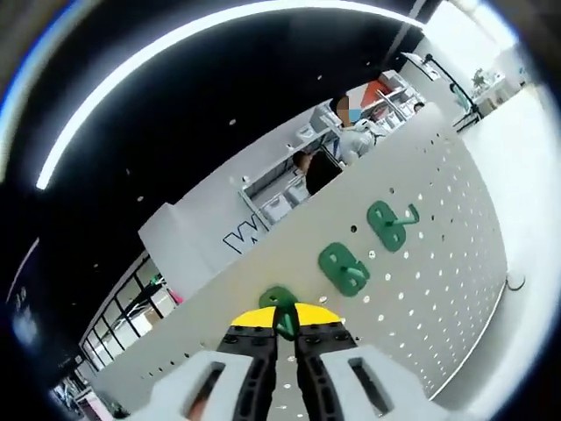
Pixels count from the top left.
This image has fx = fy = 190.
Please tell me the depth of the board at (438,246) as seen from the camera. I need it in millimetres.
around 133 millimetres
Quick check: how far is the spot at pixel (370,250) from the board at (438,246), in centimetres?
around 8.7 centimetres
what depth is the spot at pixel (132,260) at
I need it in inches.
around 110.2 inches
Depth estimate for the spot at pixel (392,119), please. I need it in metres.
around 2.192 metres
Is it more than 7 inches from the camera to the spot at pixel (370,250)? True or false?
false
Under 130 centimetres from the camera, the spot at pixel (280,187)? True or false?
false
